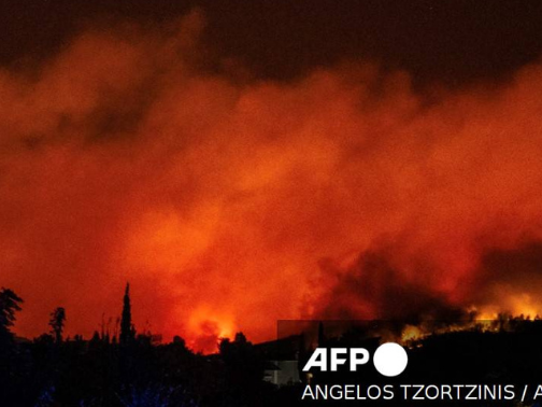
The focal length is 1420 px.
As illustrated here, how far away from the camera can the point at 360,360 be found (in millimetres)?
48866

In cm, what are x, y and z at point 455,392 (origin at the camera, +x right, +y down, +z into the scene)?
(584, 599, 4517)

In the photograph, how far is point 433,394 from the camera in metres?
44.7

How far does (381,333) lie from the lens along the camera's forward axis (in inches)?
2082

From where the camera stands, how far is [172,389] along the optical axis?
3305 centimetres

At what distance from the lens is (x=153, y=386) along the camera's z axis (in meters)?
32.8

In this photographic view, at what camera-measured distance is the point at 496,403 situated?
4581 centimetres

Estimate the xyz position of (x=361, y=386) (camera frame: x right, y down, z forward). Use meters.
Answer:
(2.84, 5.70, 44.46)

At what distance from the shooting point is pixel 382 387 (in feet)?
147

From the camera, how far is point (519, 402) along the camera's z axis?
47.0m

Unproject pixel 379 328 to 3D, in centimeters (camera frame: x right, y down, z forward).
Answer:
(407, 472, 5367)

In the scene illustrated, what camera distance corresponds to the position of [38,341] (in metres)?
32.1
